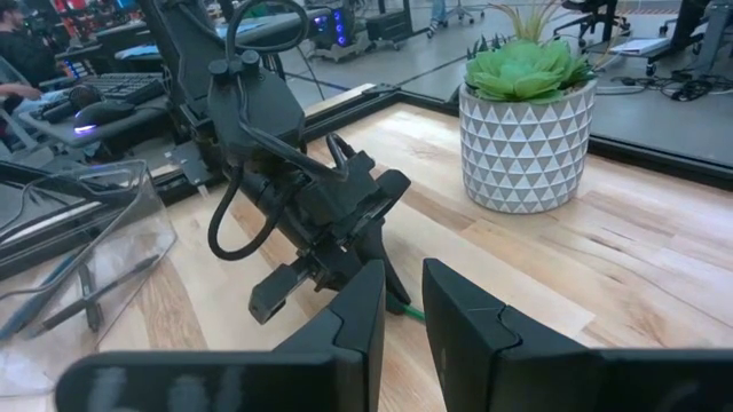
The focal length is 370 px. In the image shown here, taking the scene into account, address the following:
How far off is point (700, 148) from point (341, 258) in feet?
7.644

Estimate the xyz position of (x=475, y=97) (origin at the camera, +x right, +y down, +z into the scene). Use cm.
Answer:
(10.7, -10.8, 36.8)

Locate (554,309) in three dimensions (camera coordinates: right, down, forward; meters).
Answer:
(0.154, 0.084, 0.304)

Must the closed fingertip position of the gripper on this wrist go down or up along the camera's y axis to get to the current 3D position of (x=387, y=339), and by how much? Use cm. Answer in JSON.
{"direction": "down", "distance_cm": 9.2}

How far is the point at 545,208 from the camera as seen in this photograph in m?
0.399

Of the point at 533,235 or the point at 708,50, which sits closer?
the point at 533,235

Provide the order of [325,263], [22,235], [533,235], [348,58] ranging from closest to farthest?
[325,263], [533,235], [22,235], [348,58]

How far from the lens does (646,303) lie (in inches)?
11.51

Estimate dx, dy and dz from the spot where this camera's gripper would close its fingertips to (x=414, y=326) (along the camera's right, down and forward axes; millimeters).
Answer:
(28, 83, 207)

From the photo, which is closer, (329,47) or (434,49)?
(434,49)

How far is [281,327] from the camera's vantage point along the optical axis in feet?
1.121

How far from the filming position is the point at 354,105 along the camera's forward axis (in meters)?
0.769

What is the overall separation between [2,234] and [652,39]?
12.397 ft

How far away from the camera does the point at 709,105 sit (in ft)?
7.184

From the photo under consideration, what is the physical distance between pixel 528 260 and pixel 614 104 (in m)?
2.664

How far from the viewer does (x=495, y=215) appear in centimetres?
41.6

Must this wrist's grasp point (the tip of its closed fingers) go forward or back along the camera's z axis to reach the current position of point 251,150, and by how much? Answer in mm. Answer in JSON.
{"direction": "forward", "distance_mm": 137}

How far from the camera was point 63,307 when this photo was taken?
15.97 inches

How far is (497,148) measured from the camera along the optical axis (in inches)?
14.65

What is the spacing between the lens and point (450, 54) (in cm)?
407.7

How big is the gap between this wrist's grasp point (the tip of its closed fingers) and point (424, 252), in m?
0.285

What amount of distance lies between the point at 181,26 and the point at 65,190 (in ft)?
1.103

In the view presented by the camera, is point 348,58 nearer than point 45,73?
No

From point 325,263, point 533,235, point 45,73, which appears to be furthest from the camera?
point 45,73

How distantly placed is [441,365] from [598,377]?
0.054 metres

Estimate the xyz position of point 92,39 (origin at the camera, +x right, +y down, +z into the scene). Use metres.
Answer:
(-2.342, -1.423, 3.126)

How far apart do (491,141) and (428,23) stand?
5.293 meters
